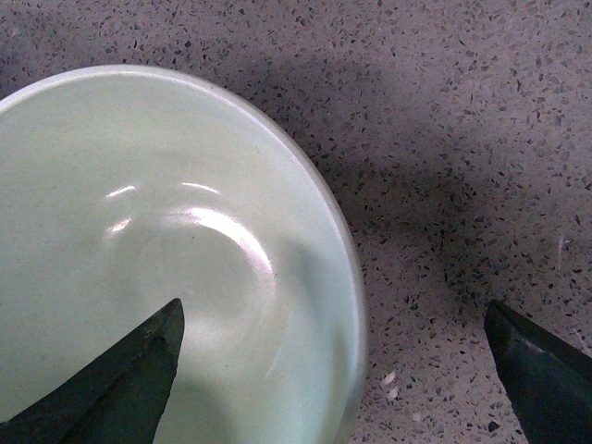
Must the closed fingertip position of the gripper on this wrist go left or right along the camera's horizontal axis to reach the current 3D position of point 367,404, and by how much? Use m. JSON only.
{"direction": "right", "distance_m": 0.019}

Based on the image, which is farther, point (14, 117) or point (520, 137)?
point (520, 137)

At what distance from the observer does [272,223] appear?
0.446 ft

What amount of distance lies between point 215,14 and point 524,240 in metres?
0.15

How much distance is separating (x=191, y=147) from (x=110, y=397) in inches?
3.05

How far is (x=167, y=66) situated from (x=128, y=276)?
8.9cm

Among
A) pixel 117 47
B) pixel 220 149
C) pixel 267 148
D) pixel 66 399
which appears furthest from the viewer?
pixel 117 47

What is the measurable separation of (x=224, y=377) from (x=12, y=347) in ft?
0.24

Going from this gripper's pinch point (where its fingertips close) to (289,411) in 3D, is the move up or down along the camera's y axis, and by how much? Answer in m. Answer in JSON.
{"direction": "down", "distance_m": 0.036}

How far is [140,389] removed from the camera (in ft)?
0.25

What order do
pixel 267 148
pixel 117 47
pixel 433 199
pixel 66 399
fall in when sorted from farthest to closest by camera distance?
pixel 117 47, pixel 433 199, pixel 267 148, pixel 66 399

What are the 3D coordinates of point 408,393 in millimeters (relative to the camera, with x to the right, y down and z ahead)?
(41, 61, 135)

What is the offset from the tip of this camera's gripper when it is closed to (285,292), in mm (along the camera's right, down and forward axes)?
(-12, 2, 39)

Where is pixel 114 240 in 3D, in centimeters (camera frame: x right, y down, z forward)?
(-7.3, 0.5, 14.7)

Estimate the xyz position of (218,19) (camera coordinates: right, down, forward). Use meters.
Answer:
(-0.032, -0.086, 0.151)

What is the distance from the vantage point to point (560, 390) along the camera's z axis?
7.5cm

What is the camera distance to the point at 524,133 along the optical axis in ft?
0.43

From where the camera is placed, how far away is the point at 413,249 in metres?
0.14

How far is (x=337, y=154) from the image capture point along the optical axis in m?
0.14

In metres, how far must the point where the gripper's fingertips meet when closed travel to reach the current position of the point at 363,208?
0.05

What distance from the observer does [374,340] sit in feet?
0.45

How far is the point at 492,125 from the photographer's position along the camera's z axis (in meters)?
0.13

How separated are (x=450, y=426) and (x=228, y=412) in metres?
0.08

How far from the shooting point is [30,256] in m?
0.13

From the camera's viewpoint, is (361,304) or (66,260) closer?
(361,304)

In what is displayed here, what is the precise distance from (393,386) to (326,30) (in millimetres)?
139

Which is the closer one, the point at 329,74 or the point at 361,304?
the point at 361,304
